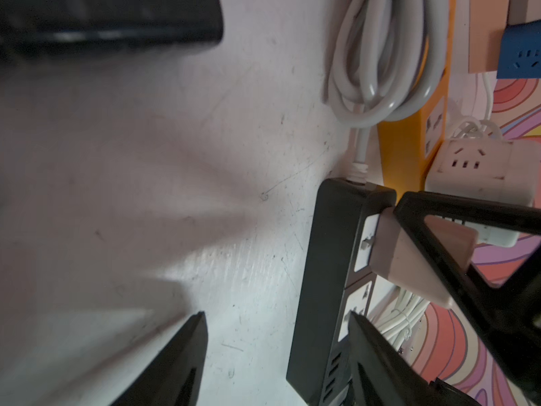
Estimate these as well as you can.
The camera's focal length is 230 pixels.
**Question:** Estimate the distance from the camera to the pink plug seen at (402, 260).
a. 3 centimeters
b. 5 centimeters
c. 13 centimeters
d. 8 centimeters
**Answer:** c

**Question:** How far back from the lens is the point at (412, 63)?
a. 10 centimeters
b. 18 centimeters
**Answer:** a

**Question:** Give the depth of the point at (70, 167) relative to the camera.
a. 26 centimeters
b. 13 centimeters
c. 3 centimeters
d. 6 centimeters
**Answer:** d

**Question:** Straight-line distance, the point at (433, 49) to the pink plug seen at (402, 260)?
a. 19 centimeters
b. 10 centimeters
**Answer:** b

**Question:** Where along the depth axis is the point at (211, 196), counting from the camera?
a. 19 centimeters
b. 5 centimeters
c. 10 centimeters
d. 2 centimeters
**Answer:** c

